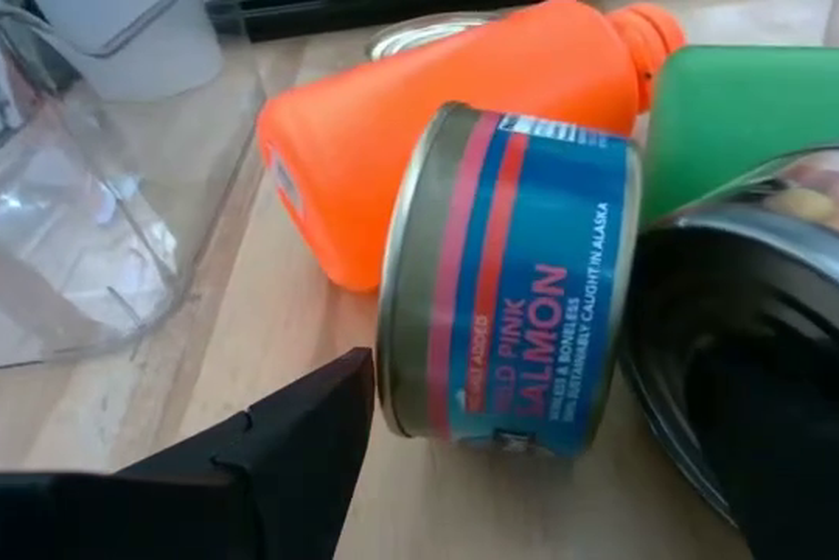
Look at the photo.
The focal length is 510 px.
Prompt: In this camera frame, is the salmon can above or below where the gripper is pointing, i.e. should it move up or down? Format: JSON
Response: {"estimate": "up"}

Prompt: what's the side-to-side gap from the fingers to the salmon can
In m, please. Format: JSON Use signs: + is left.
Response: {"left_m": 0.007}

